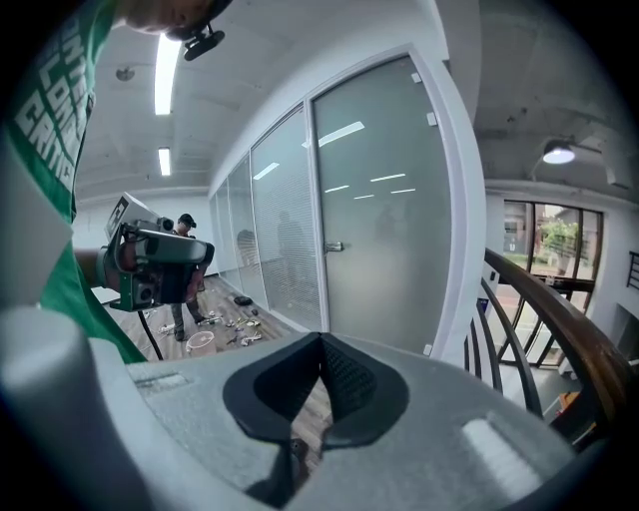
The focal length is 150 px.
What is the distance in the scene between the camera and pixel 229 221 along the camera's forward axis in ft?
8.351

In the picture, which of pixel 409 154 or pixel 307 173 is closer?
pixel 409 154

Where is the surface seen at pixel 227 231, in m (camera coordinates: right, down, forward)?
(-1.871, -0.522, 2.722)

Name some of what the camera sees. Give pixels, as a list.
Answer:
- frosted glass door (384, 199)

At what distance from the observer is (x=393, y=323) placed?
903 millimetres

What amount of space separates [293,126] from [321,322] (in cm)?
185.9

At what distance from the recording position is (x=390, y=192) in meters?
0.781

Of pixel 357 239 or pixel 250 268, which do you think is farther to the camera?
pixel 250 268

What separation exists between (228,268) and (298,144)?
10.122 ft

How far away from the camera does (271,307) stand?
6.613 ft

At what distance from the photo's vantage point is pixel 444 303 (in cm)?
66.6

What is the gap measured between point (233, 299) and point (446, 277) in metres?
3.048

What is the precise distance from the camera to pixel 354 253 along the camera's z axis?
1.017 metres

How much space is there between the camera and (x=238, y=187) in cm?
206.5

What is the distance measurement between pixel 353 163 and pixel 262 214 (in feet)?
4.009

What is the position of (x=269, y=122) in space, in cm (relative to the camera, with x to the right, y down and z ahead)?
(-57.9, -152.3, 131.6)

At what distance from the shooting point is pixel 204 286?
3086 mm
